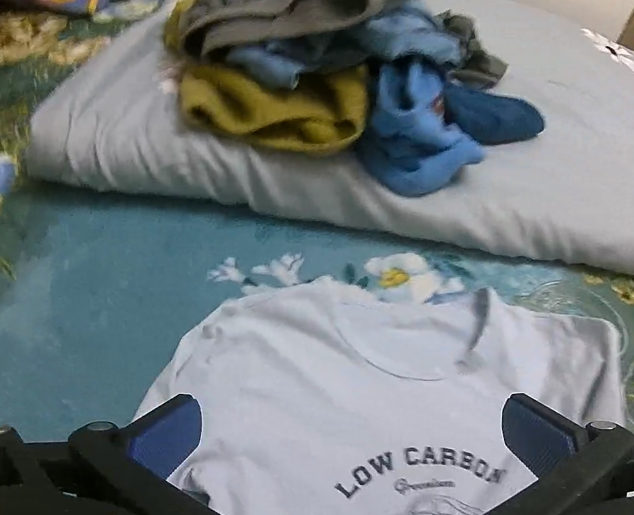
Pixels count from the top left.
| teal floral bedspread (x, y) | (54,304) |
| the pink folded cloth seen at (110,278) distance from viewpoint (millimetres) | No pink folded cloth visible |
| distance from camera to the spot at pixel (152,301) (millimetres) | 390 |
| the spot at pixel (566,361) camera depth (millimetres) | 399 |
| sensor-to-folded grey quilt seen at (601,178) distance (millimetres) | 549 |
